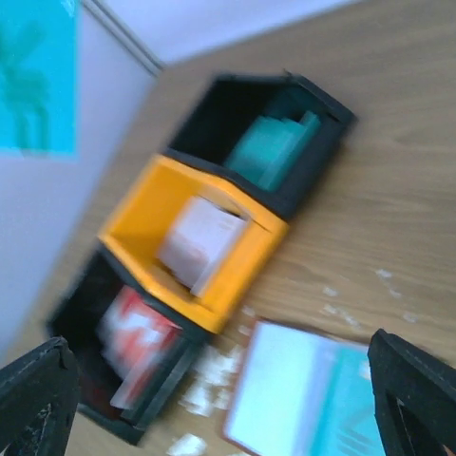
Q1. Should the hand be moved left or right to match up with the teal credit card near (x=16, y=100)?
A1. Left

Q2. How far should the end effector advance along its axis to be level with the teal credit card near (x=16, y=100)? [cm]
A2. 10.3 centimeters

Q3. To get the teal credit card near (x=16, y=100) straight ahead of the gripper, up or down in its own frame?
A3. Up

